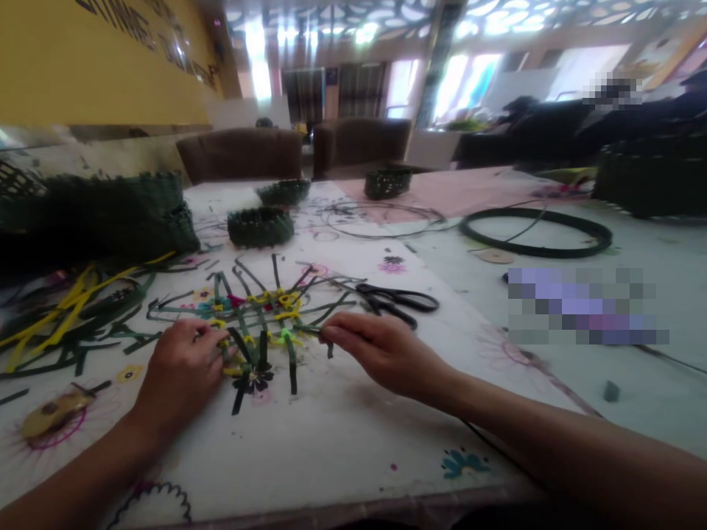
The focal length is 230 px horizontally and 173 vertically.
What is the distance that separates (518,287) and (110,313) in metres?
0.692

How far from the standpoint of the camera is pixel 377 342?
0.203 meters

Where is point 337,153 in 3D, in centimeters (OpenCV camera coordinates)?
(-11.1, -95.0, 151.4)

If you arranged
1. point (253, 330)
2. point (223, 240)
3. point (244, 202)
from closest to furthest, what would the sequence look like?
point (253, 330), point (223, 240), point (244, 202)

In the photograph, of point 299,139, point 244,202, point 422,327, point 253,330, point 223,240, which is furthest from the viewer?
point 299,139

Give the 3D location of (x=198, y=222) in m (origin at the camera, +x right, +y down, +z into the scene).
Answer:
(-0.503, -0.188, 0.661)

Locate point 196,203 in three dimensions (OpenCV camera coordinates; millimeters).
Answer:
(-622, -327, 805)

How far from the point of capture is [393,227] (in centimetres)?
66.2

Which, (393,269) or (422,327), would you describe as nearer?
(422,327)

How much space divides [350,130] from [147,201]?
5.051 ft

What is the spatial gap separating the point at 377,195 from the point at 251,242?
535mm

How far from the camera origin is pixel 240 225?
0.472 meters

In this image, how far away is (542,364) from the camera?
0.326m

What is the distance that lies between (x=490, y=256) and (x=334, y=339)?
1.502ft

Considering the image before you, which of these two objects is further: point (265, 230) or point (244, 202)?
point (244, 202)

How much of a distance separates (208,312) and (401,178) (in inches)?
30.69

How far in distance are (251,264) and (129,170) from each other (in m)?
1.080

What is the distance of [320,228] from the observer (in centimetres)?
62.8

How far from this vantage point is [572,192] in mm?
909

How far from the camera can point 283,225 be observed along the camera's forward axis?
513 millimetres

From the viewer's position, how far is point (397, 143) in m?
1.750

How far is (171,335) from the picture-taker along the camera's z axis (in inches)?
8.00
